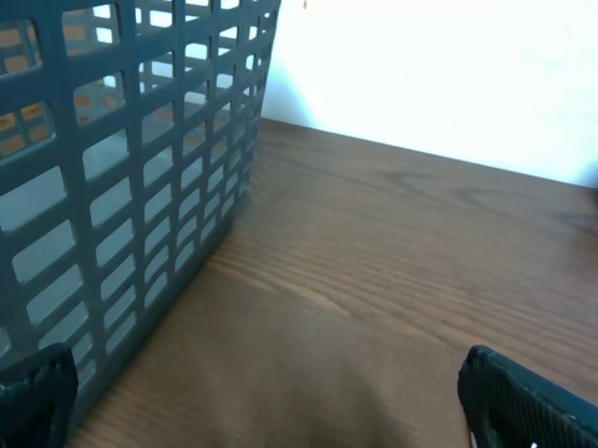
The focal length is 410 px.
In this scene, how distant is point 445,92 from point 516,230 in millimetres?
209

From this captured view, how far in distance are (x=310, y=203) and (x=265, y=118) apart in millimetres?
253

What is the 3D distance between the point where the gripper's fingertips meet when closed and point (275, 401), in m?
0.183

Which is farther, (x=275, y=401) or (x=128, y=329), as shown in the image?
(x=275, y=401)

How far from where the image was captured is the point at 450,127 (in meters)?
0.579

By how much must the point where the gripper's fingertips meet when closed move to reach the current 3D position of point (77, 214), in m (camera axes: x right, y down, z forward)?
(-0.076, -0.037, 0.053)

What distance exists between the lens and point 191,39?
18.8 cm

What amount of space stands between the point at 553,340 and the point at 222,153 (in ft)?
0.978

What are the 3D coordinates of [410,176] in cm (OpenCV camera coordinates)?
(14.4, -6.2, 54.0)

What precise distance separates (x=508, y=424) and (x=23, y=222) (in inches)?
5.77

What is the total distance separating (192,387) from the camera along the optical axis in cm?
25.7

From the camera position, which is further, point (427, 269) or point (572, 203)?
point (572, 203)

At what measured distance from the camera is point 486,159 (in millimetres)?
590

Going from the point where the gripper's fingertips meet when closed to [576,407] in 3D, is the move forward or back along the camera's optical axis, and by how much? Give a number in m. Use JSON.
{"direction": "back", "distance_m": 0.027}

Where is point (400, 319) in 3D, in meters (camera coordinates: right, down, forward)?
(0.081, 0.077, 0.333)

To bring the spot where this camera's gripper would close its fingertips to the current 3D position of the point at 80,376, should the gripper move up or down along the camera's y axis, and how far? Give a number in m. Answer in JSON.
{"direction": "down", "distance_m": 0.043}

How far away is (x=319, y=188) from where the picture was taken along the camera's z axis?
48.9cm

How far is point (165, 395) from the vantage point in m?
0.251

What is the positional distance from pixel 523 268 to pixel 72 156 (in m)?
0.408

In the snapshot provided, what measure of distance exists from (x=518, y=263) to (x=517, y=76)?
251 mm

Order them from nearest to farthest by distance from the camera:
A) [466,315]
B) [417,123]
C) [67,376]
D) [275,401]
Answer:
[67,376]
[275,401]
[466,315]
[417,123]

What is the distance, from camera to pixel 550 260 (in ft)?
1.389

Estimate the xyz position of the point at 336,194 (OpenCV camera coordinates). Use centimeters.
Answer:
(4.3, -3.4, 48.0)

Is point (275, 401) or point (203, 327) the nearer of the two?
point (275, 401)

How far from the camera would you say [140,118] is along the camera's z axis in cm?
16.7

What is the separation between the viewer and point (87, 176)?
0.161m

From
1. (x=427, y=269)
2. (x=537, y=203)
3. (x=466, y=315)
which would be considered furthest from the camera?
(x=537, y=203)
